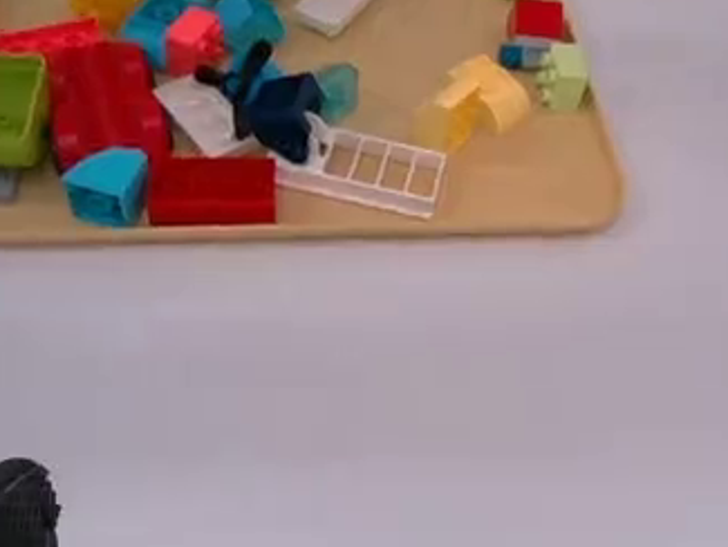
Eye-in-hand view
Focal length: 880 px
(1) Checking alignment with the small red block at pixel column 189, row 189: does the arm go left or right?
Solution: left
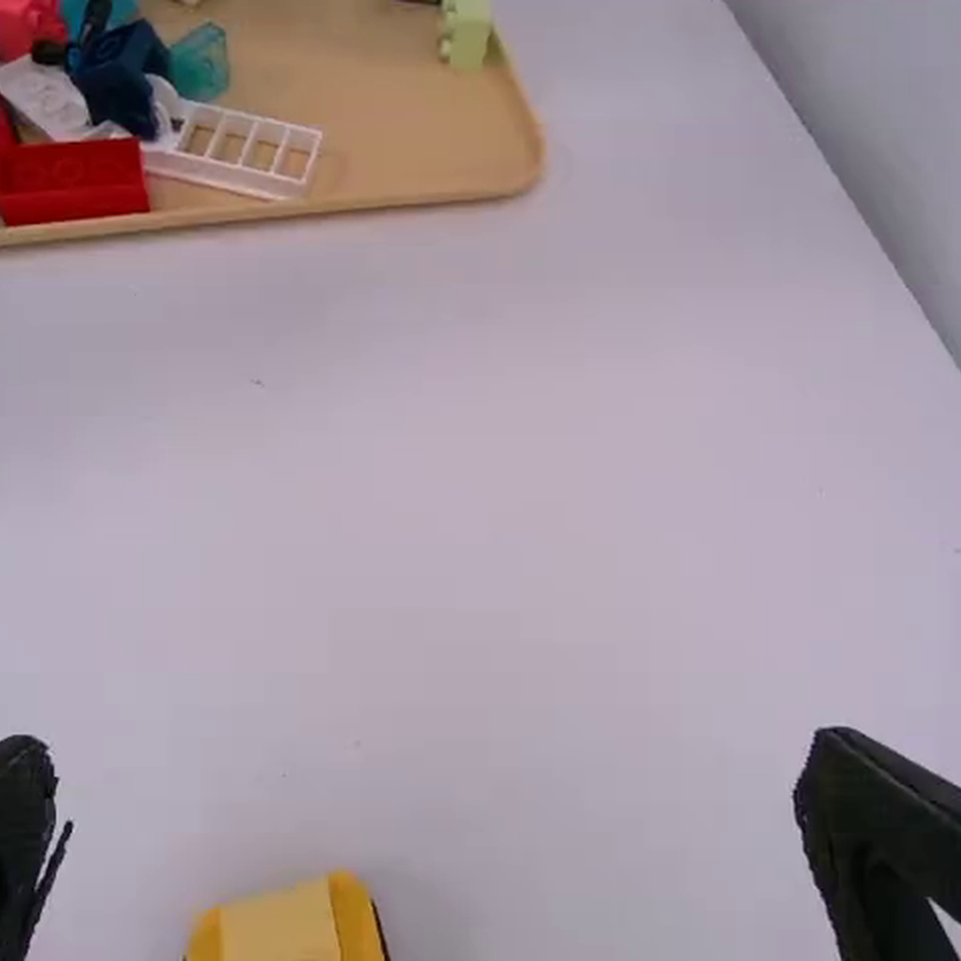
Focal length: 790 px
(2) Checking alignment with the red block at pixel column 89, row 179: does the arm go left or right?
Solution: left
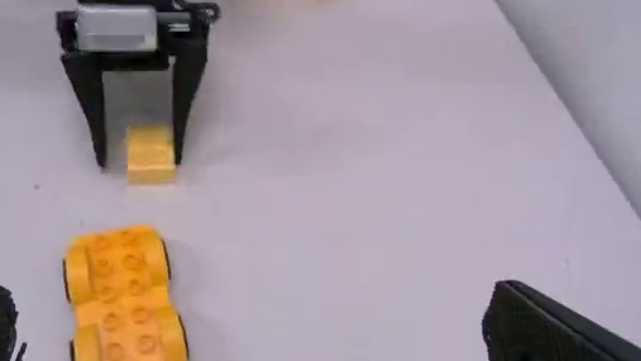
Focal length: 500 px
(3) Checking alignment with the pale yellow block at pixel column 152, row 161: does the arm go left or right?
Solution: left
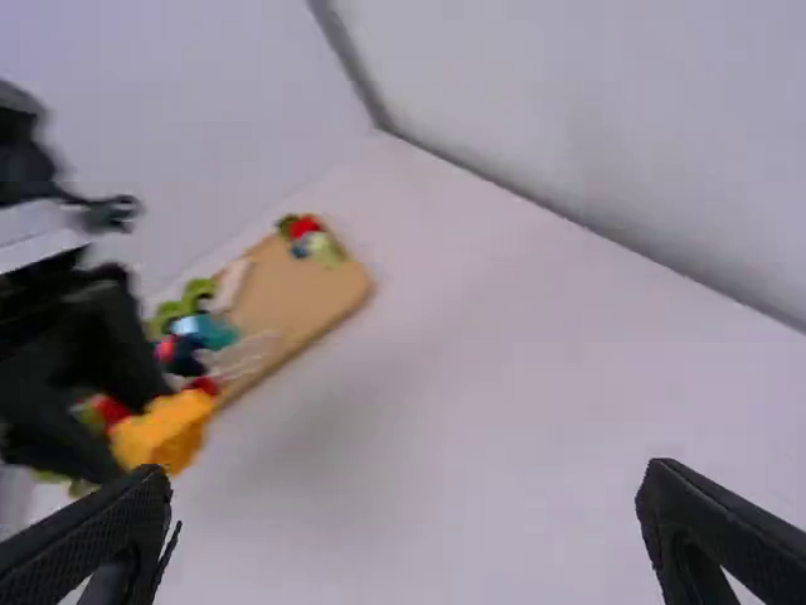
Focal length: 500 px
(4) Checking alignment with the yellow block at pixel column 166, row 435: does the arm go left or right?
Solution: left
